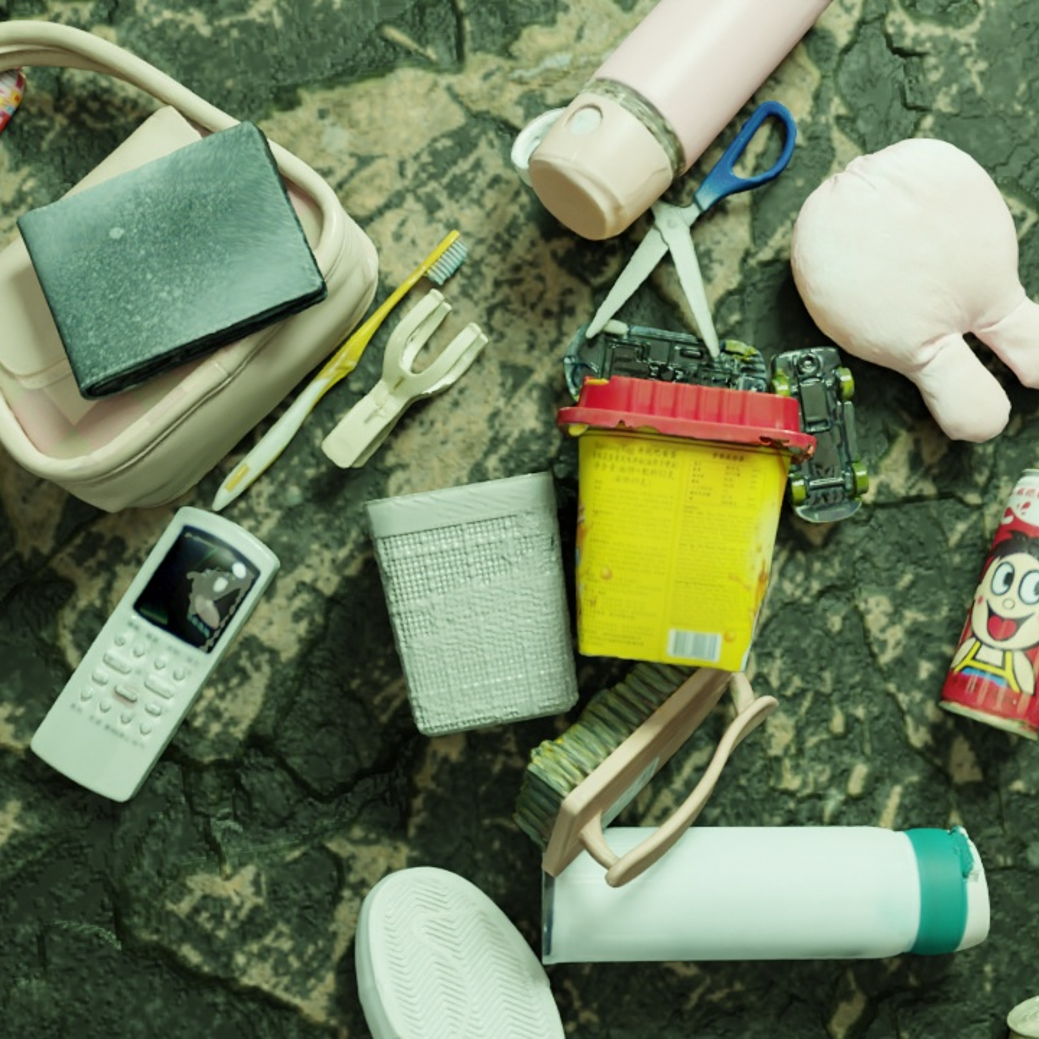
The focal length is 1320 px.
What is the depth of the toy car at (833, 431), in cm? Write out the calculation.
Opposite edges: (808, 348), (833, 522)
Actual size across the view: about 9.2 cm
Apparent size = sqrt((833 - 808)^2 + (522 - 348)^2) = 176 px
Depth = focal length * actual size / apparent size = 1320 * 9.2 / 176 = 69.0 cm
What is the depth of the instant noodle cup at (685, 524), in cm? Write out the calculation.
Opposite edges: (689, 384), (691, 666)
Actual size across the view: about 13.2 cm
Apparent size = sqrt((691 - 689)^2 + (666 - 384)^2) = 282 px
Depth = focal length * actual size / apparent size = 1320 * 13.2 / 282 = 61.8 cm
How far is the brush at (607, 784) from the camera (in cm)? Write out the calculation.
Opposite edges: (542, 867), (750, 684)
Actual size across the view: about 13.6 cm
Apparent size = sqrt((750 - 542)^2 + (867 - 684)^2) = 277 px
Depth = focal length * actual size / apparent size = 1320 * 13.6 / 277 = 64.8 cm
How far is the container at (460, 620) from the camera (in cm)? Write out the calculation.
Opposite edges: (458, 486), (498, 725)
Actual size across the view: about 11.9 cm
Apparent size = sqrt((498 - 458)^2 + (725 - 486)^2) = 242 px
Depth = focal length * actual size / apparent size = 1320 * 11.9 / 242 = 64.9 cm
